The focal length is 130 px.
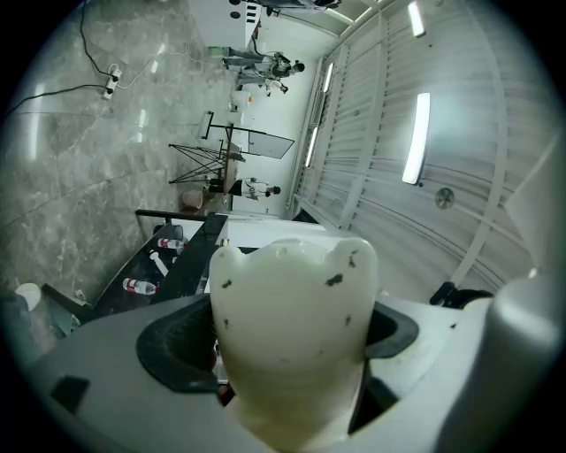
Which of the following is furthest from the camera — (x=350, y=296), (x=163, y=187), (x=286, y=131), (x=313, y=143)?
(x=286, y=131)

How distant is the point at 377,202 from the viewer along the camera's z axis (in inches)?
75.15

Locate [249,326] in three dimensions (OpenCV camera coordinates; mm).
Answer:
(-22, 63, 72)

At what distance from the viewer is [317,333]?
0.07m

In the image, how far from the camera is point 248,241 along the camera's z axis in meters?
1.68

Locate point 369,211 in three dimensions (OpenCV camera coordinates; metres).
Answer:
(1.467, -0.286, 2.065)

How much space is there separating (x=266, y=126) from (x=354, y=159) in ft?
11.43

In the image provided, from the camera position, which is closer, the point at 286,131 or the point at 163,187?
the point at 163,187

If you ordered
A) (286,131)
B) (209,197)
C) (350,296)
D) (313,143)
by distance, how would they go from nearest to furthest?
(350,296), (209,197), (313,143), (286,131)

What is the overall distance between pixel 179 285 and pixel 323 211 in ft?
11.08

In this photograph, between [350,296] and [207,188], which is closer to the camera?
[350,296]

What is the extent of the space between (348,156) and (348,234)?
1.80 meters

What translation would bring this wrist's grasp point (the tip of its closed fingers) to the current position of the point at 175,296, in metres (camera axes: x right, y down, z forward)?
(-0.384, 0.187, 0.244)

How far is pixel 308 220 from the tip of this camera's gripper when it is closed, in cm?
387.4

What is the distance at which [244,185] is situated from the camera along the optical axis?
102.09 inches

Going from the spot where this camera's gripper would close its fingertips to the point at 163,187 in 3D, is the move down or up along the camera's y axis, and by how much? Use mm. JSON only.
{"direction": "up", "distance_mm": 526}

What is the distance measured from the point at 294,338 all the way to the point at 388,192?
236.1 centimetres

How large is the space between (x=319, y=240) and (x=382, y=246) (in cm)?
99.1

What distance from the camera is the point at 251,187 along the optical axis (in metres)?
2.62

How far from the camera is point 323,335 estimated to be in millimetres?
69

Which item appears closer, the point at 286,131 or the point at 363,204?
the point at 363,204

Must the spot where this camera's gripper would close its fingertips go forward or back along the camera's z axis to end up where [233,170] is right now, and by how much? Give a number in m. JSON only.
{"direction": "forward", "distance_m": 1.643}

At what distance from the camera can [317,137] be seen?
3746 mm

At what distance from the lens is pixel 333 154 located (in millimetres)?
3193

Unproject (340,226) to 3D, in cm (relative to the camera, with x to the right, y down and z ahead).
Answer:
(107.4, -2.8, 245.0)

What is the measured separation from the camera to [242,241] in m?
1.66

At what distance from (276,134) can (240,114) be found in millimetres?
1444
